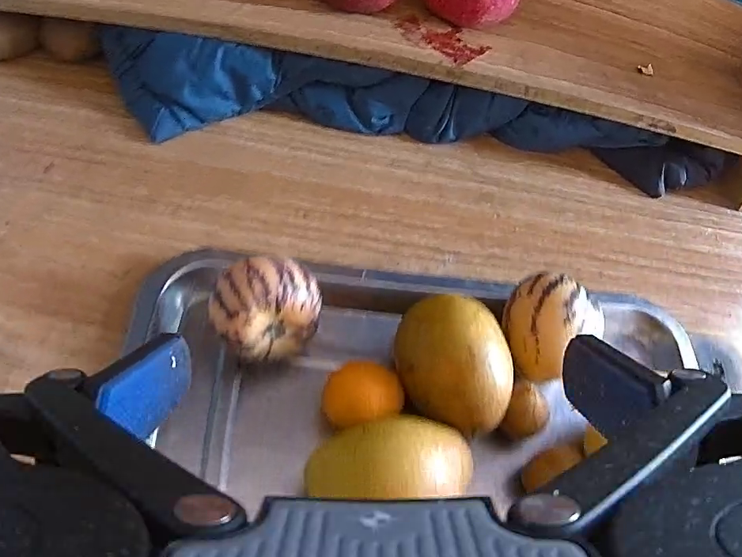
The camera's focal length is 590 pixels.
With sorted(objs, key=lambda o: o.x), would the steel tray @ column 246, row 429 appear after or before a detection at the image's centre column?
Before.
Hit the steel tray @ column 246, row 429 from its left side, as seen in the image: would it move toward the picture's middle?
Yes.
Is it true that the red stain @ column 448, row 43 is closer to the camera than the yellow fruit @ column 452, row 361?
No.
